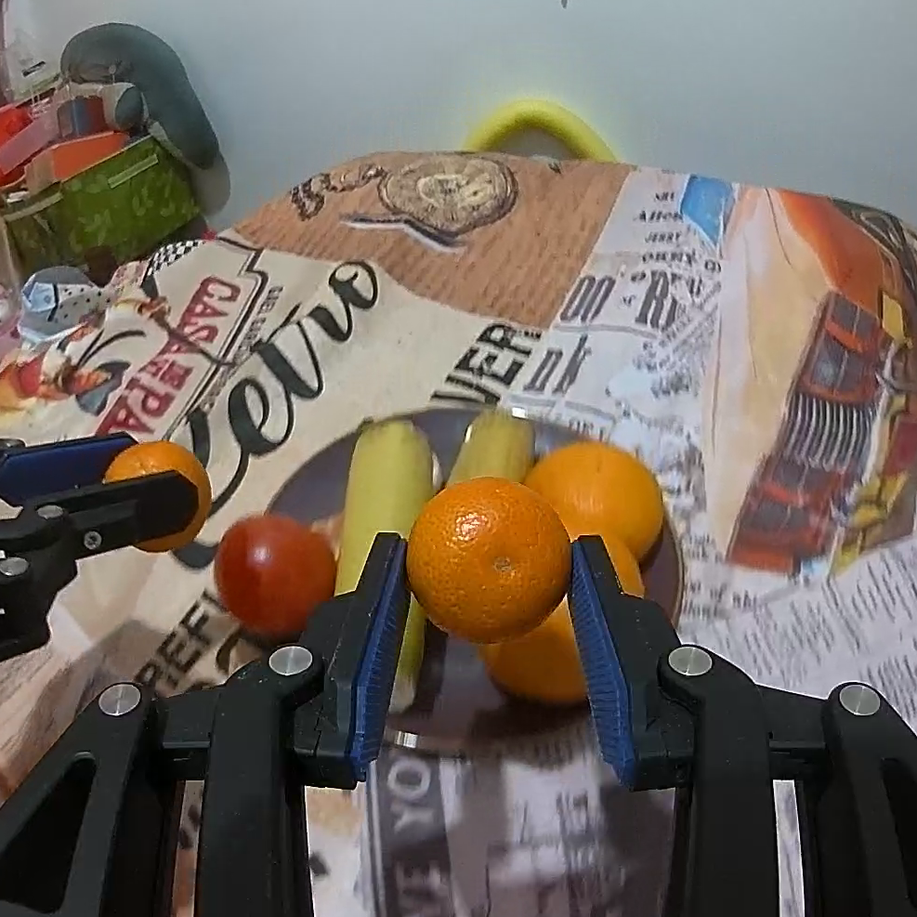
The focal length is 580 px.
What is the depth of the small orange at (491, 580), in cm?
11.4
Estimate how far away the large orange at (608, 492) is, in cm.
25.3
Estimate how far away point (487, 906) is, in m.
0.15
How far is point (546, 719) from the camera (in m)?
0.19
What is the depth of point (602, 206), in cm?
49.5
